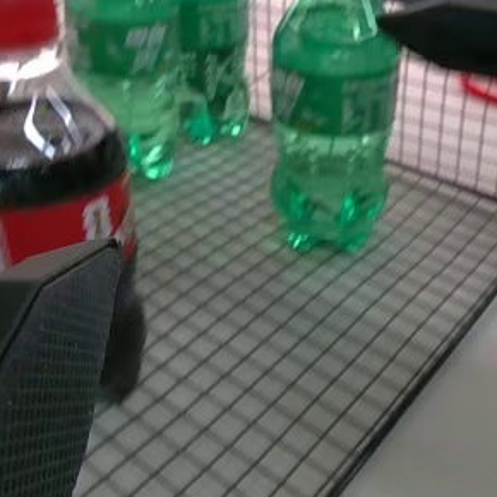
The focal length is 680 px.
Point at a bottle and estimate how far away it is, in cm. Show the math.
Location: (333, 62)
Edges: (271, 83), (396, 83)
Apparent span = 396 − 271 = 125 px
True span ≈ 5.8 cm
Distance = focal length × true span ÷ apparent span = 680 × 5.8 ÷ 125 = 31.6 cm
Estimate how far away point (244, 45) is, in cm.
43.8
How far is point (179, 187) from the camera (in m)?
0.41
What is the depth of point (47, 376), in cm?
7.5
